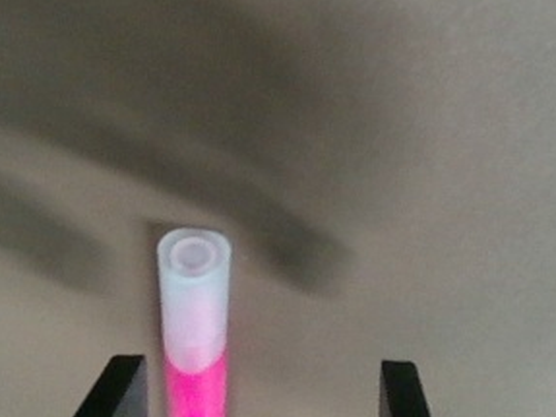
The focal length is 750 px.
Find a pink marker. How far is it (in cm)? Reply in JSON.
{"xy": [192, 255], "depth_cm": 16.4}
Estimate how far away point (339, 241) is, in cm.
16.6
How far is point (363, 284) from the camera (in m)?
0.176
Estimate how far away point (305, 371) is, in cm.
20.1
